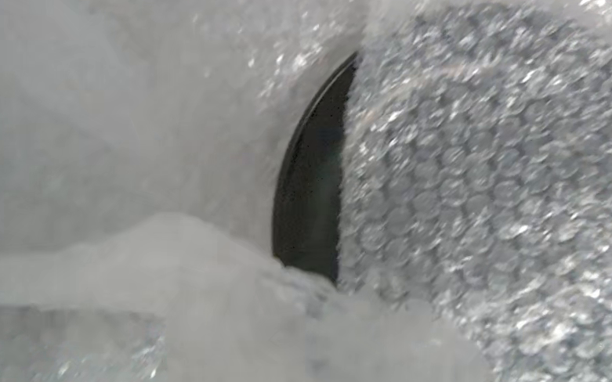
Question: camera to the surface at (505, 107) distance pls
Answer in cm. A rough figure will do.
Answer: I'd estimate 18 centimetres.

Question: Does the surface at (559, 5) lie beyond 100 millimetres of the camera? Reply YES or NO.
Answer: YES.

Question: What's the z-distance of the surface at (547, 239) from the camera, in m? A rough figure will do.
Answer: Somewhere near 0.17 metres.

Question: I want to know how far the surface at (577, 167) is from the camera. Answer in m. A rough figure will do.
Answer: 0.17 metres, roughly.

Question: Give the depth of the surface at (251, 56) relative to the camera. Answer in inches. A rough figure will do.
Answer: Somewhere near 8 inches.

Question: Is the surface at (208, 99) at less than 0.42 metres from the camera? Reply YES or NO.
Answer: YES.

